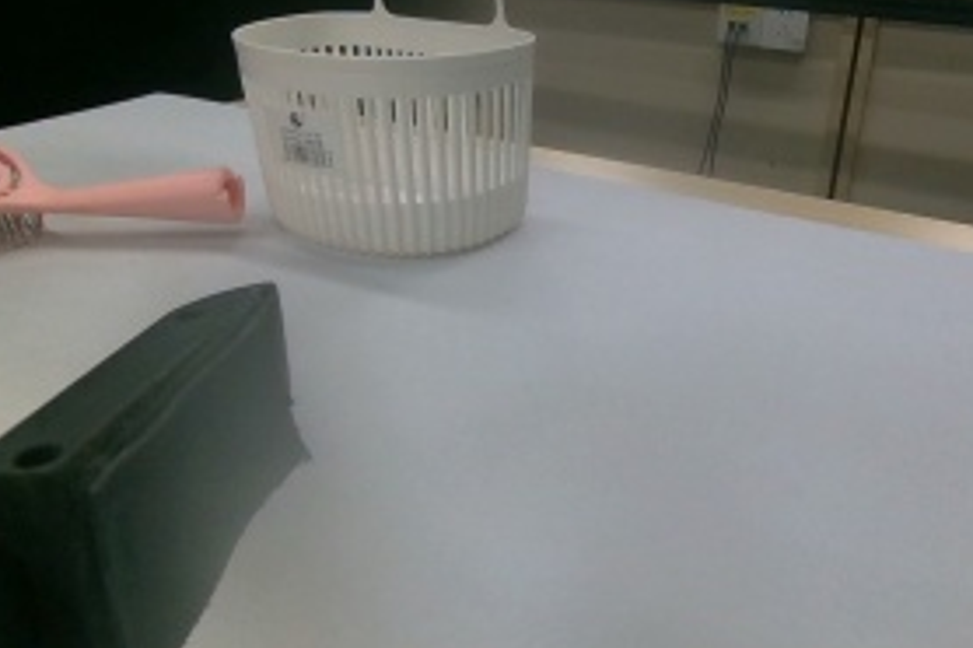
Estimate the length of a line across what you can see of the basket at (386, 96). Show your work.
Actual size ≈ 14.1 cm
Edges: (252, 127), (528, 64)
Size in pixels = sqrt((528 - 252)^2 + (127 - 64)^2) = 283 px
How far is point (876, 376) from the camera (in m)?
0.29
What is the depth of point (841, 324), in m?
0.33
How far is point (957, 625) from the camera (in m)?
0.19
